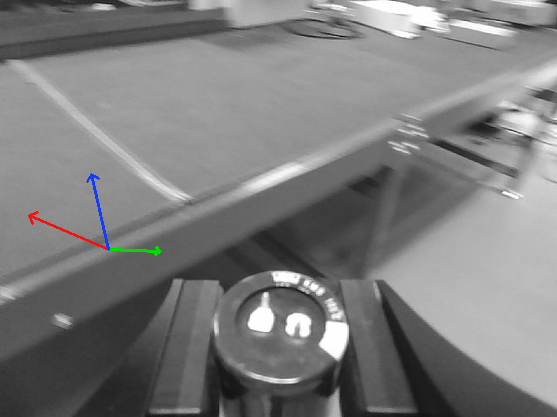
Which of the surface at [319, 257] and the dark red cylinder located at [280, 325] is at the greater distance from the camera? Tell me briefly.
The surface at [319, 257], it's more distant.
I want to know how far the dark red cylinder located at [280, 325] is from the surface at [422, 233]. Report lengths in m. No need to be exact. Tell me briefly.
I get 1.85 meters.
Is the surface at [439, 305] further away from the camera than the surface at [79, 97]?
Yes.
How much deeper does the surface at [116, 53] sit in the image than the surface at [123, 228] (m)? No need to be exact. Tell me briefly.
It's 0.66 meters deeper.
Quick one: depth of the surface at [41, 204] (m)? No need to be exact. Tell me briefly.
Looks like 0.66 meters.
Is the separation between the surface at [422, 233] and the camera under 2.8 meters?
Yes.
